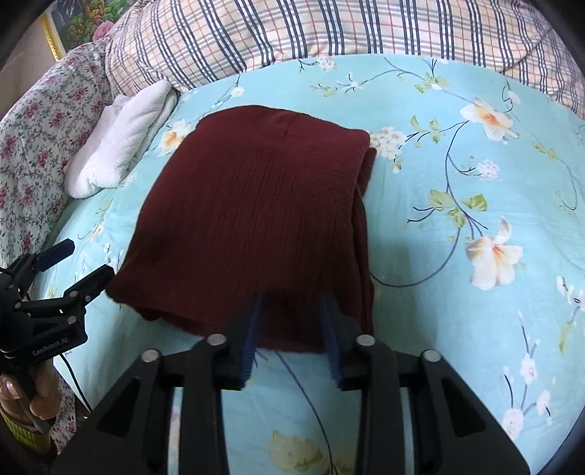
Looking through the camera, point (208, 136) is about 22.2 cm away.
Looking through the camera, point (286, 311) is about 13.6 cm away.
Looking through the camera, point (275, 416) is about 12.4 cm away.
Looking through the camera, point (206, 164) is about 19.4 cm away.
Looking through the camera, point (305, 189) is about 16.4 cm away.
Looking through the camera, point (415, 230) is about 17.8 cm away.
